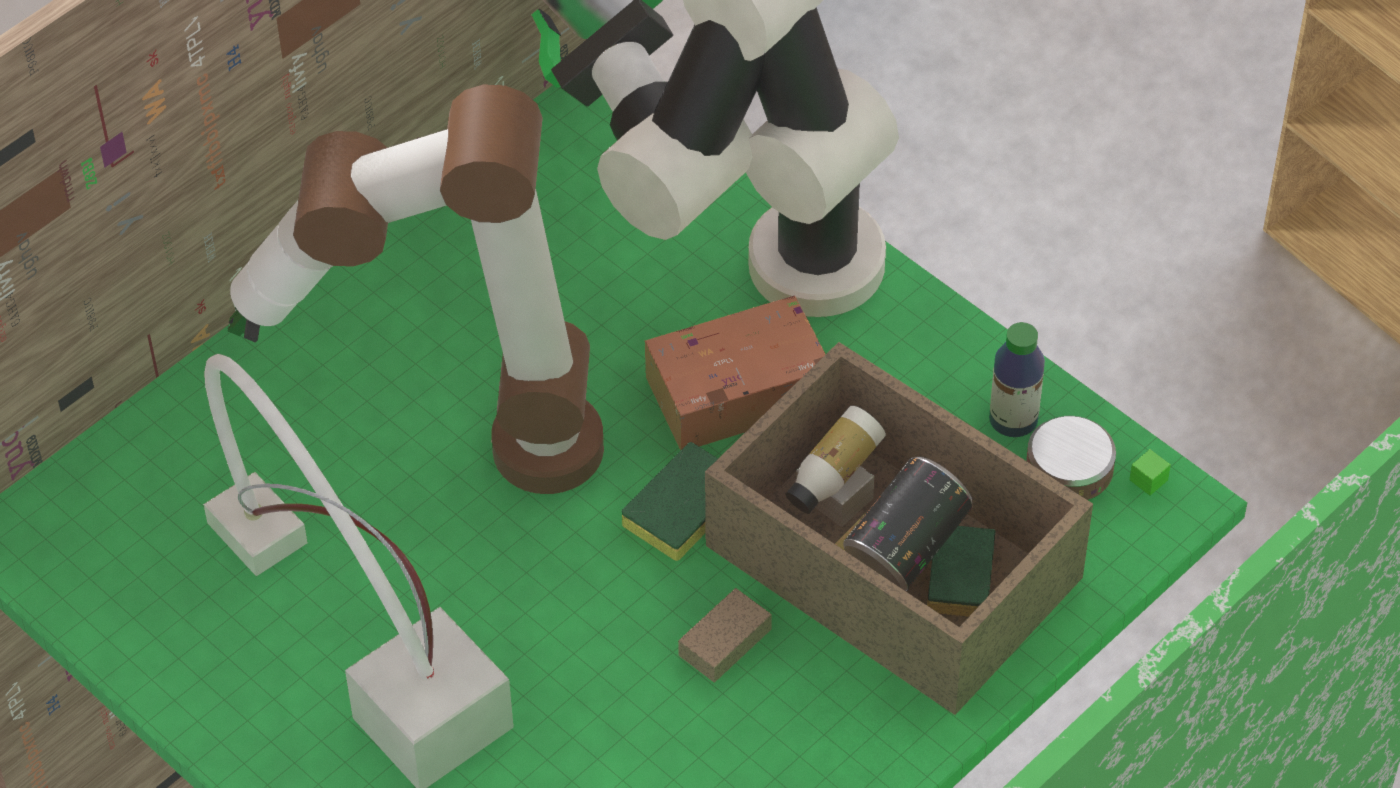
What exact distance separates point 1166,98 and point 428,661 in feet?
7.05

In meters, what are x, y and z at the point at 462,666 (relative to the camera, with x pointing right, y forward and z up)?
(-0.215, 3.150, -0.247)

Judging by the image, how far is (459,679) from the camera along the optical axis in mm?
3141

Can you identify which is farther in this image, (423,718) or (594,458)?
(594,458)

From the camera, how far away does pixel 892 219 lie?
4824 mm

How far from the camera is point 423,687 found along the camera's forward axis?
313.6 cm

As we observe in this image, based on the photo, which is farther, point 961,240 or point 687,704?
point 961,240

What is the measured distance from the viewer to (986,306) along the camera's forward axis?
4728mm

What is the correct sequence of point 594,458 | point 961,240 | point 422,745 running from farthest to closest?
point 961,240
point 594,458
point 422,745

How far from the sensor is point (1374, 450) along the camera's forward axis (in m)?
2.84

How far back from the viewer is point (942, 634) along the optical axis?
10.278 feet

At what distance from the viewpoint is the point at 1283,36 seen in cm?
502.9

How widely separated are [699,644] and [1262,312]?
170.5 centimetres

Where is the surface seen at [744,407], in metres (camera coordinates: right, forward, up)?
(0.043, 3.382, -0.013)

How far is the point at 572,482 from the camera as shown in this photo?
336.2cm

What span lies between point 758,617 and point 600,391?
32.7cm

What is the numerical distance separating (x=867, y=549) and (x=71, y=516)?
0.78 meters
